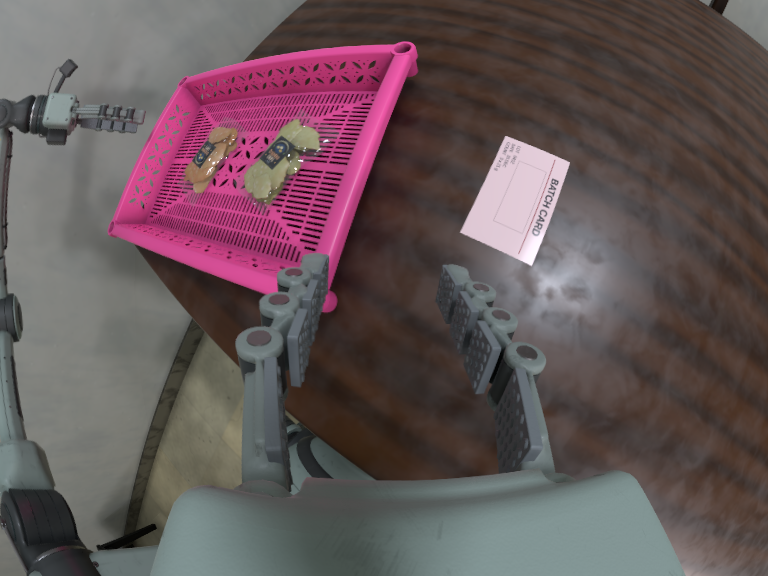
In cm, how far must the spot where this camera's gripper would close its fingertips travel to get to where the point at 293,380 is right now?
6.4

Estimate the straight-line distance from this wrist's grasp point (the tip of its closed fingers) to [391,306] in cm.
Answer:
15.4

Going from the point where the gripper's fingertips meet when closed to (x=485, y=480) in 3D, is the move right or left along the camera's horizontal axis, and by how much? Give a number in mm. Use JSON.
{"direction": "right", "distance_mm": 17}

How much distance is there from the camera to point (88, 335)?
755mm

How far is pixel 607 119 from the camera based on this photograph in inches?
10.75

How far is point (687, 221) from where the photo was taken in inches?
9.09

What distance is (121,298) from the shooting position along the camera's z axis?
33.15 inches

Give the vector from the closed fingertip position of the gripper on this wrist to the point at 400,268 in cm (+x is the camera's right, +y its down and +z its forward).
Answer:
(1.5, -2.2, 15.7)

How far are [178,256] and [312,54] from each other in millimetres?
302

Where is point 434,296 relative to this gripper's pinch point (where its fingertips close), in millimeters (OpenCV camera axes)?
(46, 5, 144)

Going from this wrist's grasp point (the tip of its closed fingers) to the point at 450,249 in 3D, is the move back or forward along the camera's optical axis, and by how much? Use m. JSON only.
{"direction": "forward", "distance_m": 0.148}

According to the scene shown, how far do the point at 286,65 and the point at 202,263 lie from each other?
0.943 feet

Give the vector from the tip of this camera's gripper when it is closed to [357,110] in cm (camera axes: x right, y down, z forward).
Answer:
(-3.4, -22.3, 20.1)

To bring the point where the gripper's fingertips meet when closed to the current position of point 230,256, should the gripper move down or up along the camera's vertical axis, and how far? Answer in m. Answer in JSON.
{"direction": "up", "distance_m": 0.038}

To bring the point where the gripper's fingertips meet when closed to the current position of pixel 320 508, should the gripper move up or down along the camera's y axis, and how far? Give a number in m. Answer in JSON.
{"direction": "down", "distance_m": 0.028}

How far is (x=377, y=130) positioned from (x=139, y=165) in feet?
1.409

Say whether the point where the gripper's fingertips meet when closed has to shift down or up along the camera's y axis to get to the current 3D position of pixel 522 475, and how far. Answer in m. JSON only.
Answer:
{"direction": "down", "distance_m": 0.031}

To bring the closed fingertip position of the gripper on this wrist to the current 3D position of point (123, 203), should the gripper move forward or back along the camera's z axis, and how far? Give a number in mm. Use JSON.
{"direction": "forward", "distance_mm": 241}

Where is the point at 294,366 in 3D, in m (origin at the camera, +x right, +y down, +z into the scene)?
(-0.029, 0.026, 0.099)

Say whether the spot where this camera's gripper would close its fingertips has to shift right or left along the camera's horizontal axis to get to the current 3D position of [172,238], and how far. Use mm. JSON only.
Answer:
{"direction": "left", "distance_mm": 284}
